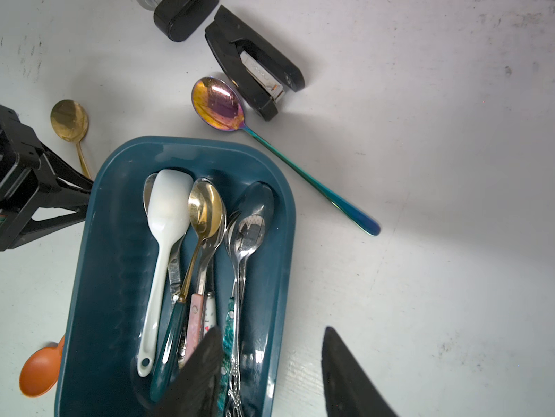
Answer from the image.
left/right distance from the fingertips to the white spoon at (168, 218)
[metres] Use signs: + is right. -0.089
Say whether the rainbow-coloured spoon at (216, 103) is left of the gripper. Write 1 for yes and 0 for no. 1
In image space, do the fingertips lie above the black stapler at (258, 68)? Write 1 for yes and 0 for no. 0
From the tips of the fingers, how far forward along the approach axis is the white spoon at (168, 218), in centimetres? 12.5
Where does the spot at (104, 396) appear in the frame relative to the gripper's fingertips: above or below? below
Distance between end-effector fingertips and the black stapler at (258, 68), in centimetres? 20.0
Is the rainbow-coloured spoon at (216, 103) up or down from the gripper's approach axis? up
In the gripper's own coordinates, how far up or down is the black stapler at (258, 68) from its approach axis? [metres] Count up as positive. 0.098
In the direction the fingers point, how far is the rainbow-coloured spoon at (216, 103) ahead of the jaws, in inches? 6.8
